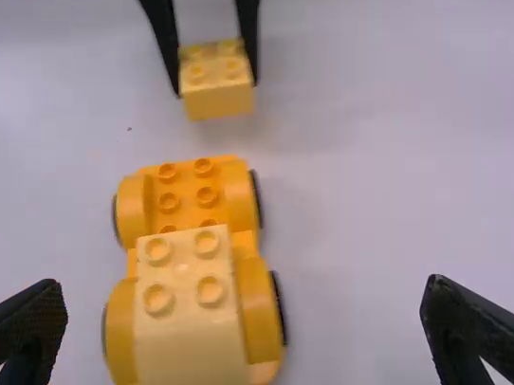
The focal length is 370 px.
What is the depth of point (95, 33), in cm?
29.3
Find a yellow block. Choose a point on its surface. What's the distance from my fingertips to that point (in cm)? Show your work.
Where the fingertips would meet: at (241, 298), depth ≈ 9.5 cm
Yellow block: at (215, 74), depth ≈ 17.4 cm
Forward = object depth - fingertip depth = 17.4 - 9.5 = 7.9 cm
Right of the fingertips ≈ -1.2 cm
Down from the fingertips ≈ -7.6 cm
Distance = √(forward² + right² + down²) = √(7.9² + (-1.2)² + (-7.6)²) = 11.0 cm
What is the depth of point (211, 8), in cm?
30.4
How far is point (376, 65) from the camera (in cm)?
24.3
